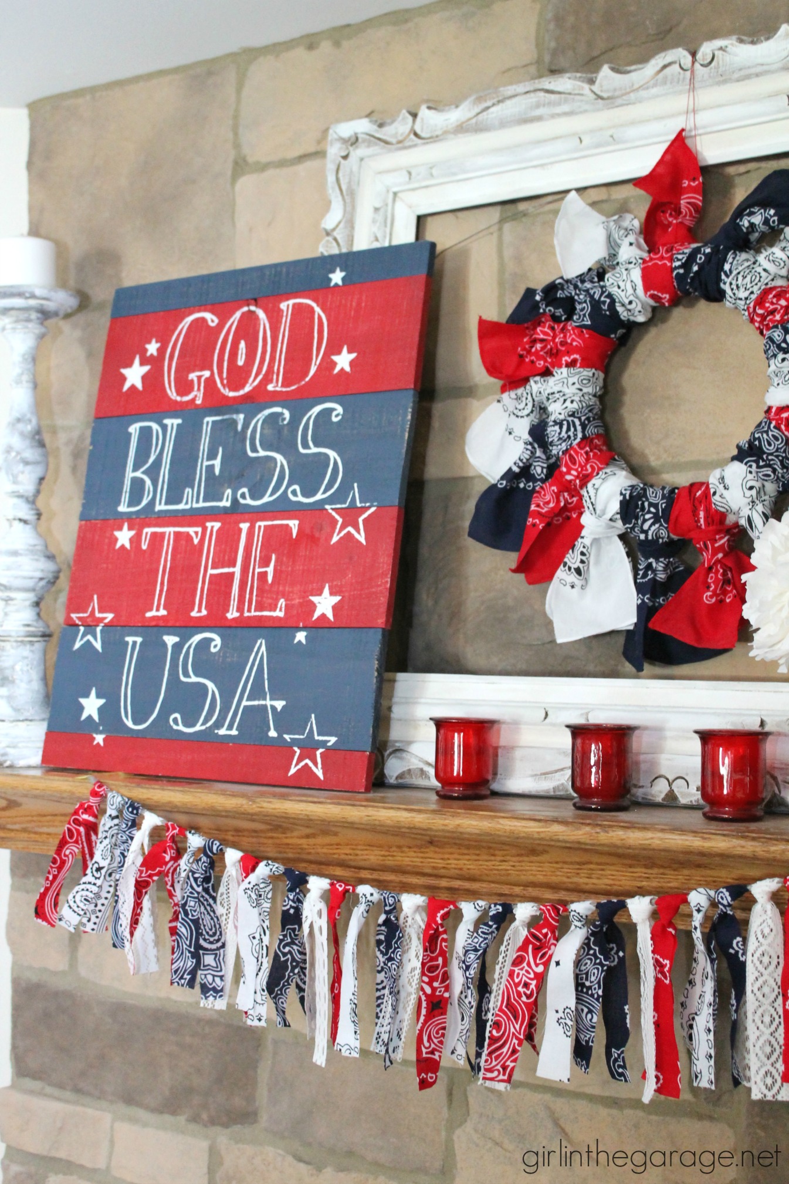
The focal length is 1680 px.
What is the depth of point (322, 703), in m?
1.371
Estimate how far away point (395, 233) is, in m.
1.473
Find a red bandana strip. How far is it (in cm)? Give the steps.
Position in the image: (666, 995)
Endpoints: (666, 897), (666, 1096)
Apparent size = 1096 - 897 = 199 px
True size ≈ 14.0 cm
Depth = focal length × true size / apparent size = 1680 × 14.0 / 199 = 118.2 cm
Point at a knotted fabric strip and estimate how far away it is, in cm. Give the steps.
Position in the image: (649, 987)
Endpoints: (641, 896), (651, 1100)
Apparent size = √((651 - 641)² + (1100 - 896)²) = 204 px
True size ≈ 14.5 cm
Depth = focal length × true size / apparent size = 1680 × 14.5 / 204 = 119.4 cm
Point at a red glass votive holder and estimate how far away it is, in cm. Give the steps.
Position in the image: (734, 773)
Endpoints: (730, 728), (736, 821)
Apparent size = √((736 - 730)² + (821 - 728)²) = 93 px
True size ≈ 6.6 cm
Depth = focal length × true size / apparent size = 1680 × 6.6 / 93 = 119.2 cm
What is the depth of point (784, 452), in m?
1.262
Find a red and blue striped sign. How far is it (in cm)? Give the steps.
Position in the image: (243, 522)
Endpoints: (181, 773), (309, 261)
Apparent size = √((309 - 181)² + (773 - 261)²) = 528 px
True size ≈ 45.5 cm
Depth = focal length × true size / apparent size = 1680 × 45.5 / 528 = 144.8 cm
